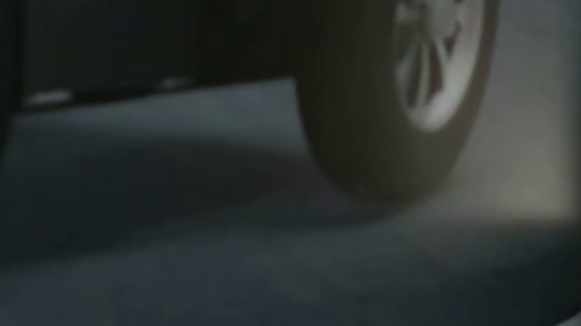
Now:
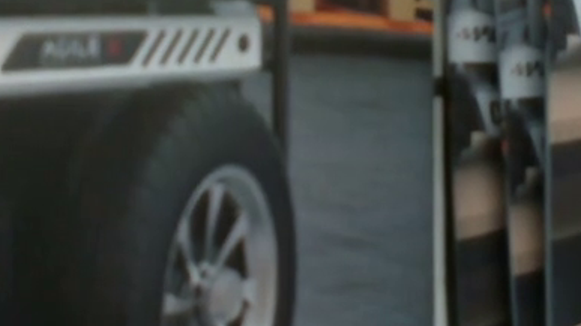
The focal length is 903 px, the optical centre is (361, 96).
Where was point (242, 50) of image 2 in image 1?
out of view
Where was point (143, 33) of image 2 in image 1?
out of view
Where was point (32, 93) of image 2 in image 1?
out of view
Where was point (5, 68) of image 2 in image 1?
out of view
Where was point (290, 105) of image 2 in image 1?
out of view
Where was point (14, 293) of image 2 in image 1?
out of view
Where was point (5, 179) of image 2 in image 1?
out of view
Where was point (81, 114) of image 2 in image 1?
out of view
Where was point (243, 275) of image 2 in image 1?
out of view
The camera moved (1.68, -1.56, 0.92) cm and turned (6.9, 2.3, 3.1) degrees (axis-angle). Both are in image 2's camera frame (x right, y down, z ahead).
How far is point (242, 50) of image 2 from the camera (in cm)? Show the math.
Same point in image 1: out of view, so can't triangulate
Estimated depth: about 8.4 cm
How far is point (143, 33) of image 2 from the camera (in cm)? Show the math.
Same point in image 1: out of view, so can't triangulate
Estimated depth: about 7.8 cm
